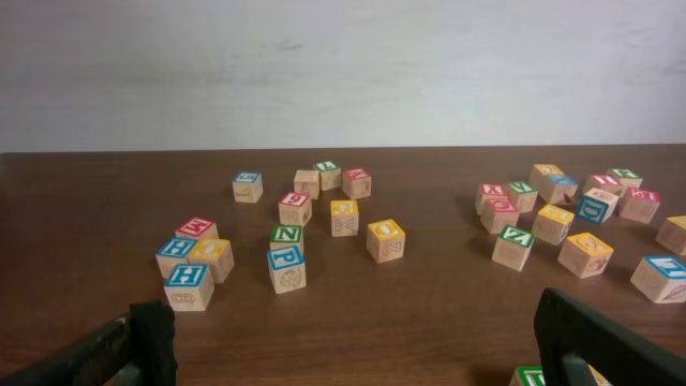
Point (540,159) sits 60cm from the camera.
The depth of point (355,204) is 41cm.
The photo places point (48,40) at a depth of 52cm.
